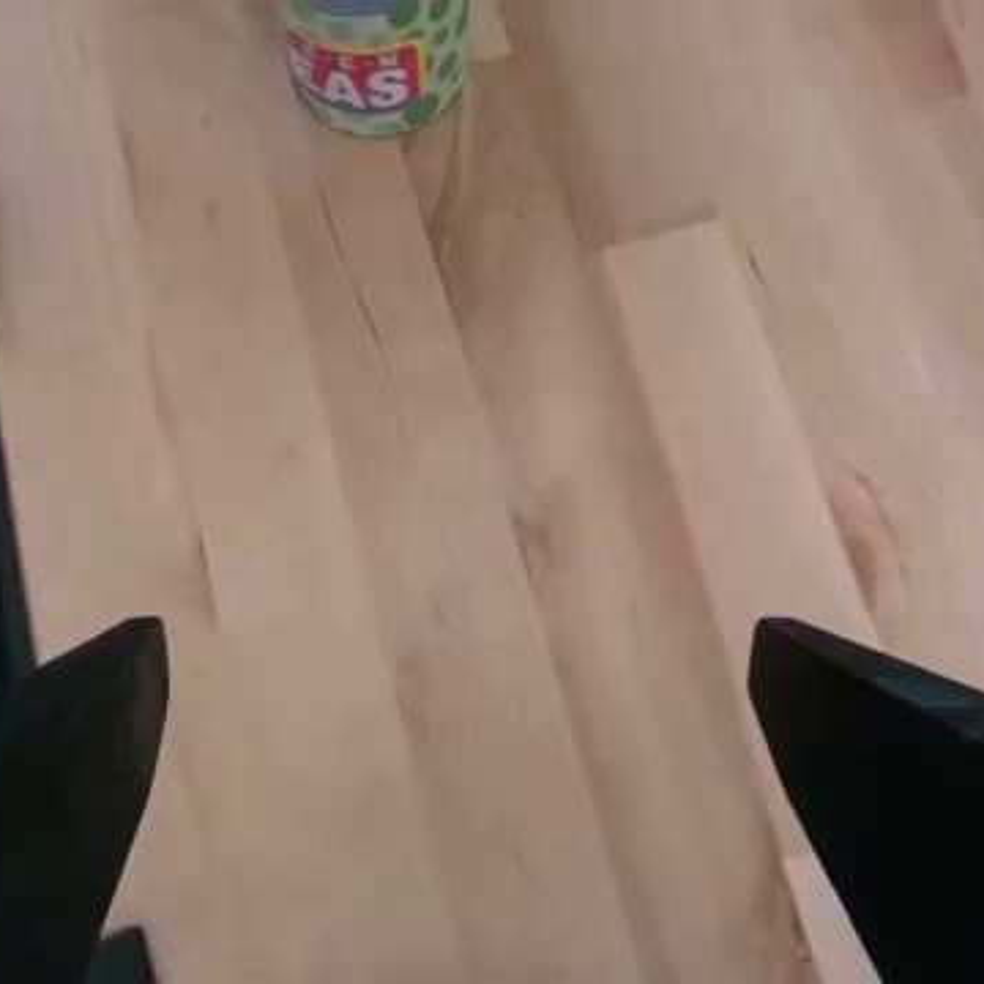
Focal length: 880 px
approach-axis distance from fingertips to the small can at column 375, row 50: 19 cm
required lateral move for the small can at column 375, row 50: Left
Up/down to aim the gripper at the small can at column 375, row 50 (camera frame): Up
